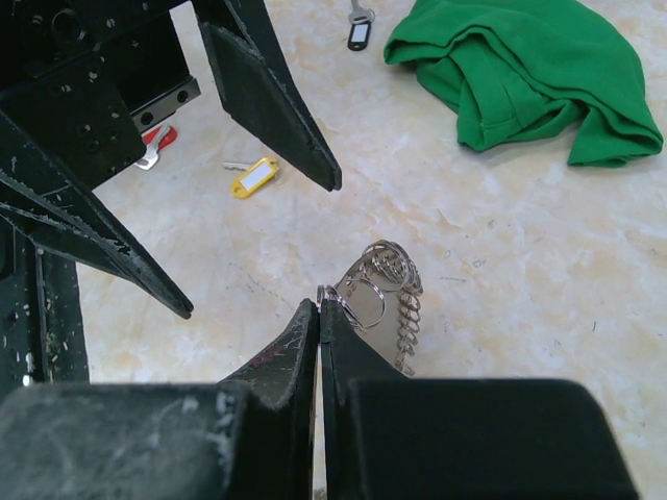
Input: Depth estimate for pixel <252, 363>, please. Round it.
Output: about 9cm
Input: Depth estimate for pixel <93, 175>, please. Round it.
Output: about 17cm
Input: Depth estimate for pixel <67, 299>, please. Round it.
Output: about 35cm
Input: Depth estimate for pixel <103, 108>, please. Round it.
Output: about 16cm
Input: Depth estimate for pixel <80, 273>, please. Round it.
Output: about 34cm
Input: Depth estimate for pixel <412, 125>, please. Round it.
Output: about 38cm
Input: Given 16cm, is pixel <266, 175> nearer the camera than that? (Y/N)
Output: N
